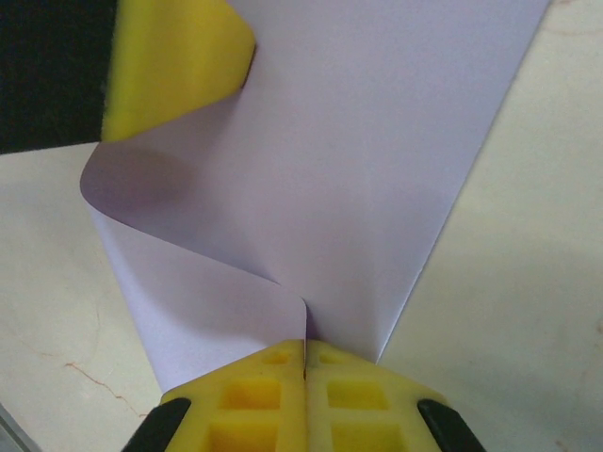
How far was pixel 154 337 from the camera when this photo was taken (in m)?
0.12

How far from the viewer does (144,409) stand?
0.14 metres

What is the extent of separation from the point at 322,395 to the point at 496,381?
36mm

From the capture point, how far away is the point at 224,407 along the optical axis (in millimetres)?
66

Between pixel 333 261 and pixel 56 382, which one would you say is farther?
pixel 56 382

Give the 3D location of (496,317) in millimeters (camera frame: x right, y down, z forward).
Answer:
(39, 18, 72)

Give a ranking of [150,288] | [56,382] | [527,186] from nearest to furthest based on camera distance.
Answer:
[527,186] < [150,288] < [56,382]

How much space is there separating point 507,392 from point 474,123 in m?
0.05

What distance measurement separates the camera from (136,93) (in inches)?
2.60

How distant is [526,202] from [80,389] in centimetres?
18.0

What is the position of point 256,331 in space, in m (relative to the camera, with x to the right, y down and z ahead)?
(-0.012, 0.029, 0.101)

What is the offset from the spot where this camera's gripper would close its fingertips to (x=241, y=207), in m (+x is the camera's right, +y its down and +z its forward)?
(-0.017, -0.039, 0.005)

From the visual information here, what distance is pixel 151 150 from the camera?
0.11 meters

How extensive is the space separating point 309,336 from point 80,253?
101mm

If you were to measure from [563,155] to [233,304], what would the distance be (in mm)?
83

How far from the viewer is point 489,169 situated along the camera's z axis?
0.07 meters

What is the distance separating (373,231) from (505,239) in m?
0.03

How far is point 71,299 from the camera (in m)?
0.15

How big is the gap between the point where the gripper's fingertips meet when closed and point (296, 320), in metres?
0.01

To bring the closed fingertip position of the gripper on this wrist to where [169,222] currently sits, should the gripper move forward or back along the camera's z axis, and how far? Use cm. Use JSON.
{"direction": "forward", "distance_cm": 2.0}

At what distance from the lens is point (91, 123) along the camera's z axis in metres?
0.07

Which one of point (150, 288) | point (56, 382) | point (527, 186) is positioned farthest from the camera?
point (56, 382)

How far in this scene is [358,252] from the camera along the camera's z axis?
0.09m

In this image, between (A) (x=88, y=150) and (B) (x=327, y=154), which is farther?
(A) (x=88, y=150)

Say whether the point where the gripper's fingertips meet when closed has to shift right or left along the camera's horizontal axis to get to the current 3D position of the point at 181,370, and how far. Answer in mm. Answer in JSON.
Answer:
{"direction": "left", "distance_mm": 40}

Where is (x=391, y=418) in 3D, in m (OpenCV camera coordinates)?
(0.015, 0.031, 0.059)

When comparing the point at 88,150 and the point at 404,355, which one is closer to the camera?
the point at 404,355
